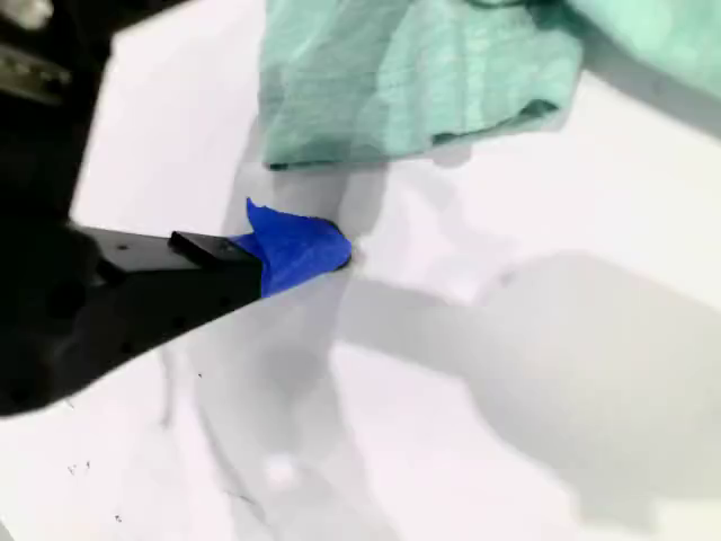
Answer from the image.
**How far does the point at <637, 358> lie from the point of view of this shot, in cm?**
6.9 centimetres

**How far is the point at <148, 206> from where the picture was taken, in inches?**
4.5 inches

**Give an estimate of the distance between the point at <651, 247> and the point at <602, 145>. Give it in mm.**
17 millimetres

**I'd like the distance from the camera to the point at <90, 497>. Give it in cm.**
14.7 centimetres

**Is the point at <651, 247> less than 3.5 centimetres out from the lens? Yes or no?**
no

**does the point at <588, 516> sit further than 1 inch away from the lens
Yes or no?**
yes

